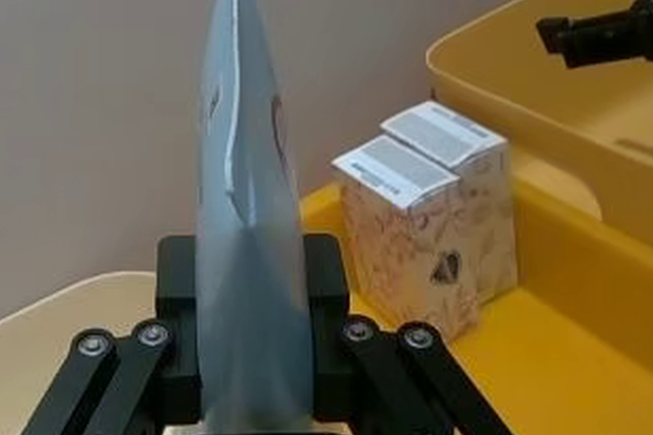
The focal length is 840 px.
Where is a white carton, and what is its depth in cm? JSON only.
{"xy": [465, 149], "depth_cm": 41.9}
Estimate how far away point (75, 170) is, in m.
0.43
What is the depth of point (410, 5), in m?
0.49
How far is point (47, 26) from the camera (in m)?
0.40
